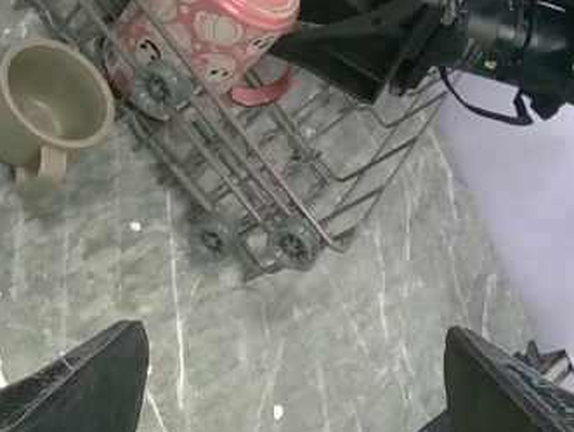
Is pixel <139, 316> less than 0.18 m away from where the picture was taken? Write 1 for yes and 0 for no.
0

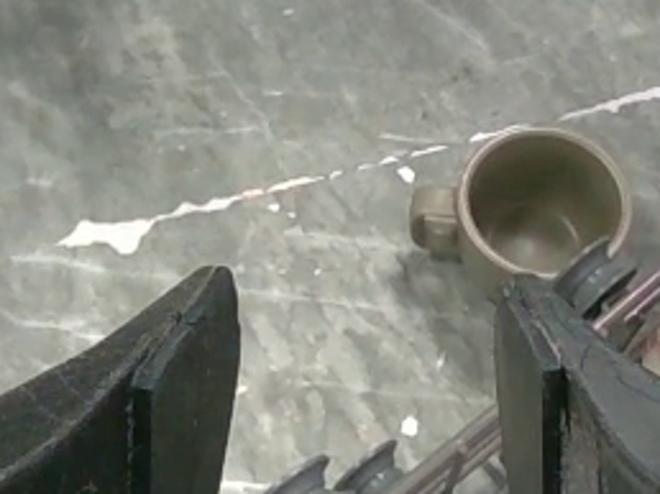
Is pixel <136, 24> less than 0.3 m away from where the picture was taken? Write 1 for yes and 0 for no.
0

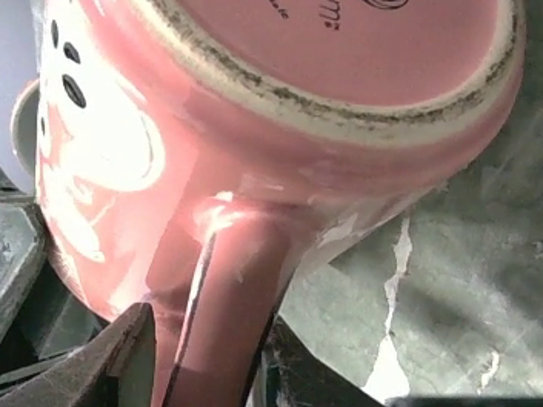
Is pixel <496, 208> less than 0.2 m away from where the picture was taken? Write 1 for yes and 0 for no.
1

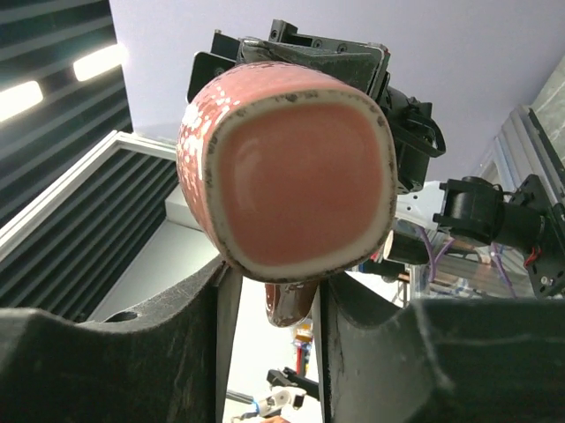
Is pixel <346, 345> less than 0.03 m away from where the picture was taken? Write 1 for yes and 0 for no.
0

